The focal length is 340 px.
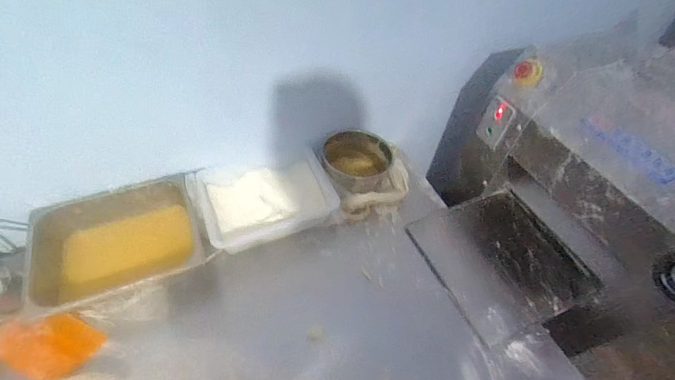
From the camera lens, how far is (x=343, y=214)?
2.923ft

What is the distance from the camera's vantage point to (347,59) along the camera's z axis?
911 mm

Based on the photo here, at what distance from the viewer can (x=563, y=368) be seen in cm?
71.4

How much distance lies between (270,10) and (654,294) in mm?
1008

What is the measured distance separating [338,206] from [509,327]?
483 mm

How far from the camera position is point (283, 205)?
0.869 metres

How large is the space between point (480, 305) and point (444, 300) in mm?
85

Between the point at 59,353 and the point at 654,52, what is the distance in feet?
4.646

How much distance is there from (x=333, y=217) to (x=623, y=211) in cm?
60.7

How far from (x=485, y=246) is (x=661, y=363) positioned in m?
0.394

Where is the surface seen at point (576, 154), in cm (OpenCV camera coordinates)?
(49.9, -7.4, 70.6)

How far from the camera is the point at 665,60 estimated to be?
0.742m

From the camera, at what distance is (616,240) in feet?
2.233

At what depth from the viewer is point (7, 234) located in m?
0.761

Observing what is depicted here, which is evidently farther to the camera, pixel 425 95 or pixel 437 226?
pixel 425 95

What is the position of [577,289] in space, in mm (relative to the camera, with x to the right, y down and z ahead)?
(581, 242, 820)

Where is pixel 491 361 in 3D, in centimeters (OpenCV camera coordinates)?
(32.7, 36.5, 71.8)

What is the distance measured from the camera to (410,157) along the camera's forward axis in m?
1.051

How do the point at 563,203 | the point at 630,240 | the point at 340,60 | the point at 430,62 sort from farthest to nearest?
the point at 430,62 > the point at 340,60 > the point at 563,203 > the point at 630,240

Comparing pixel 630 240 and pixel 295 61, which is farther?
pixel 295 61

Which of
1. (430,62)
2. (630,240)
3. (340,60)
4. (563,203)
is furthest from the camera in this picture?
(430,62)

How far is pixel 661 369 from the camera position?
69.3 cm
